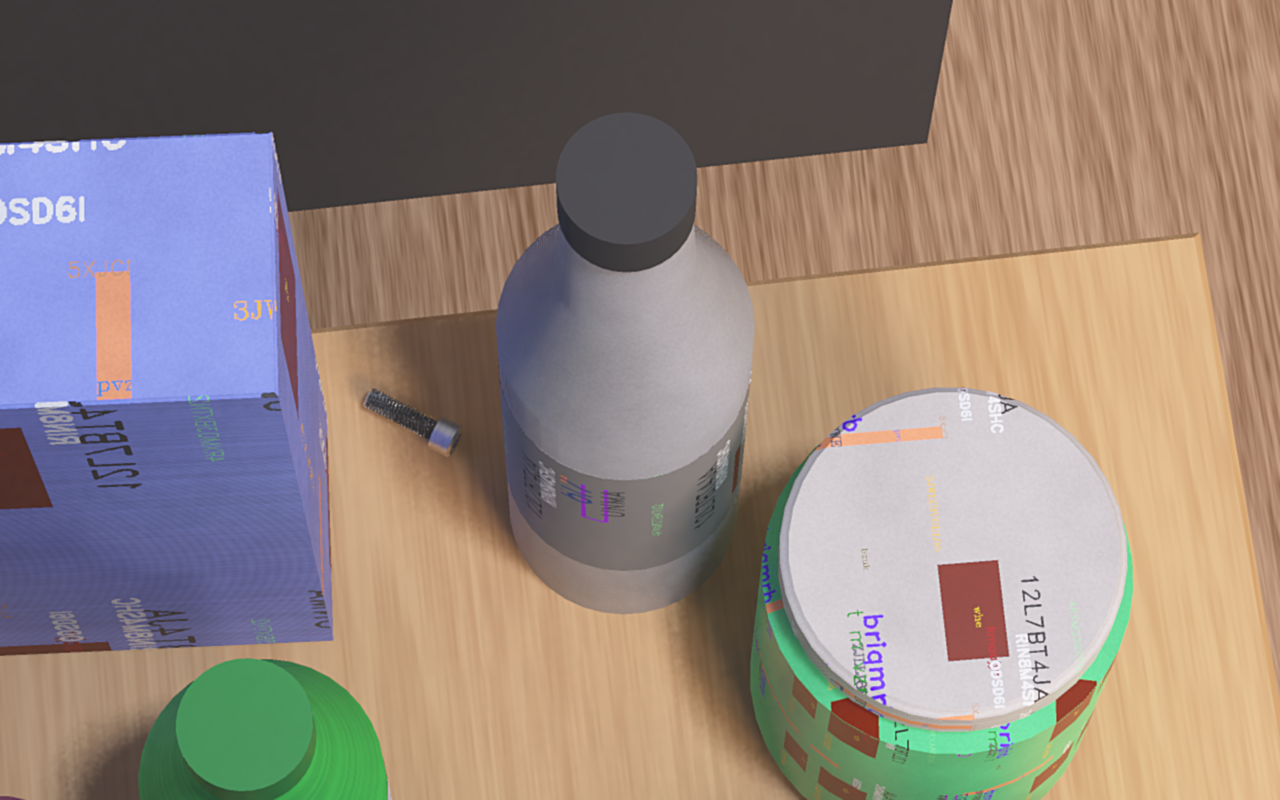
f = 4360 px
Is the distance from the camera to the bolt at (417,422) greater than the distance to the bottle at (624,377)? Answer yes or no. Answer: yes
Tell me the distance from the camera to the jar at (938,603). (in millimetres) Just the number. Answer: 1008
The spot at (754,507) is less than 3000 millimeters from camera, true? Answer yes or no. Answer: yes
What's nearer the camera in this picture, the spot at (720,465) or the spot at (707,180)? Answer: spot at (720,465)
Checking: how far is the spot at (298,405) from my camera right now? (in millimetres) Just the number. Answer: 1016
